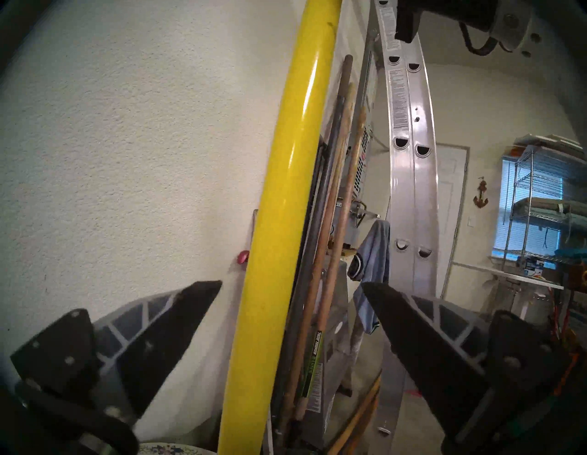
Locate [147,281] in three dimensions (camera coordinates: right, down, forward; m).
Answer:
(-0.224, 0.087, 0.326)

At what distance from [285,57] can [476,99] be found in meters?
2.796

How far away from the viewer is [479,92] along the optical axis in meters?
2.048

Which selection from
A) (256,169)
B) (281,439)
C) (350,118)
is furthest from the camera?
(350,118)

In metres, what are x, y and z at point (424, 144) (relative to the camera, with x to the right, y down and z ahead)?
(0.406, -0.249, 0.635)

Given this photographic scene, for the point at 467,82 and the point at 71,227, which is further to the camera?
the point at 467,82

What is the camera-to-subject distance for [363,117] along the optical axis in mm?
903

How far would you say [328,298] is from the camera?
2.434 feet

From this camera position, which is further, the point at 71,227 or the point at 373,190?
the point at 373,190

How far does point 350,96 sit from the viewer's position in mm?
835

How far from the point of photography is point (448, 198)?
218.1cm

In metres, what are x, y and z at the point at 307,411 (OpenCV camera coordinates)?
(0.057, 0.626, 0.675)

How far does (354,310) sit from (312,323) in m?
0.517

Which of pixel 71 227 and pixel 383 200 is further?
pixel 383 200

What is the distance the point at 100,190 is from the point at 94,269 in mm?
101

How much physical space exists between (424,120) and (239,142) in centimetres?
57.4

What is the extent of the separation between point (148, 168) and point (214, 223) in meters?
0.167

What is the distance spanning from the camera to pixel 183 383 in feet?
1.387

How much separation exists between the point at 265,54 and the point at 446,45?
2.830m

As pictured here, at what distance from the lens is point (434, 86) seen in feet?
7.547

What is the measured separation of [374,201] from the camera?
8.333ft

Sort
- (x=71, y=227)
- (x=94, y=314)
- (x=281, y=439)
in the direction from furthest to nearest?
(x=281, y=439) → (x=94, y=314) → (x=71, y=227)

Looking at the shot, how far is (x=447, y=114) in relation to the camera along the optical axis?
7.268 feet
